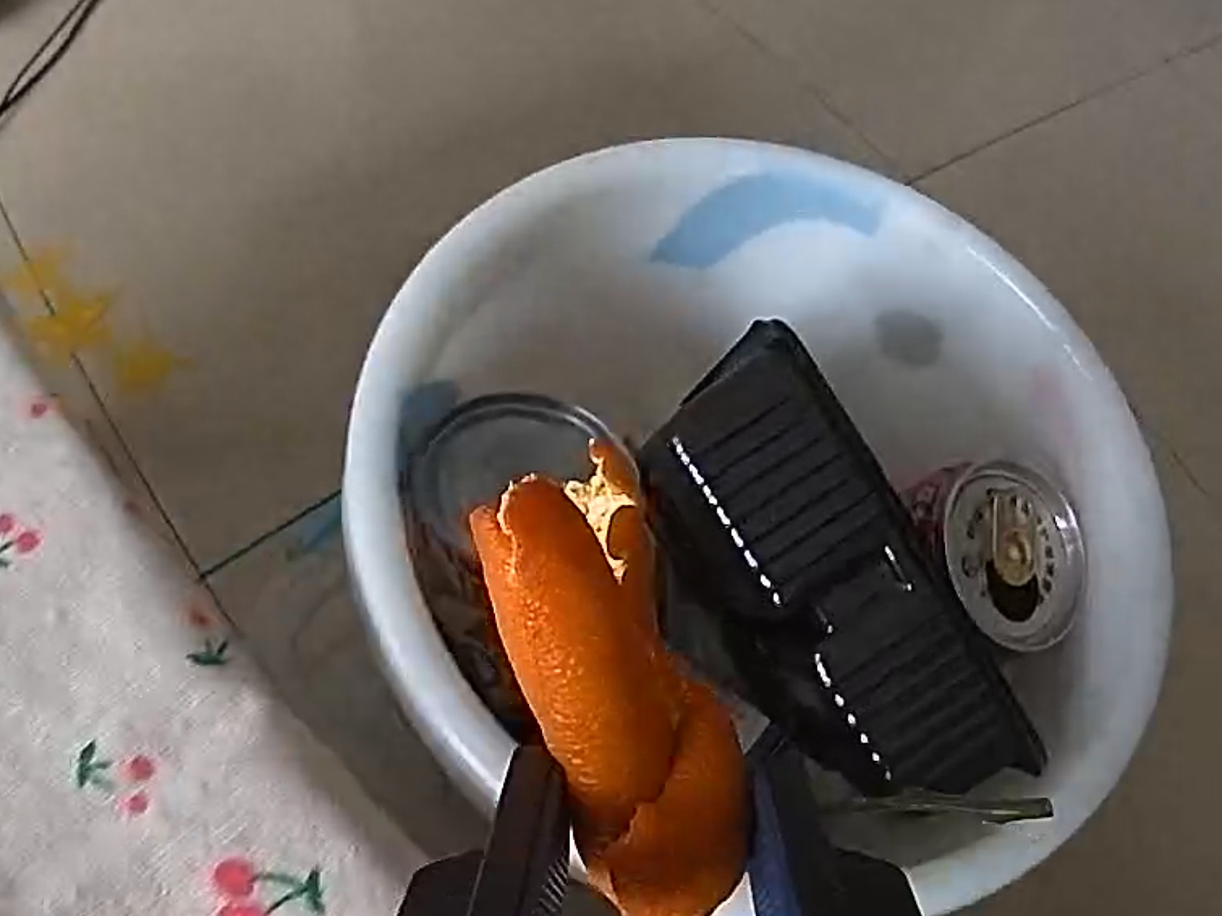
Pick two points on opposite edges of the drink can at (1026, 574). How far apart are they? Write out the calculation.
Real span ≈ 4.9 cm
Edges: (972, 465), (1059, 641)
Span in the image = √((1059 − 972)² + (641 − 465)²) = 196 px
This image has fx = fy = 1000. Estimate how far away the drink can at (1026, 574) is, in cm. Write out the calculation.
Distance from the camera = focal length × real span ÷ span in the image = 1000 × 4.9 ÷ 196 = 25.0 cm
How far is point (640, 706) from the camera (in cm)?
10.8
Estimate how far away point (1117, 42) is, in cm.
100.8
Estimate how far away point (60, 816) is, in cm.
13.3
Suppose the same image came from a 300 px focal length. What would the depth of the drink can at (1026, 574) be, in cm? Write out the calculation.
Distance from the camera = focal length × real span ÷ span in the image = 300 × 4.9 ÷ 196 = 7.5 cm
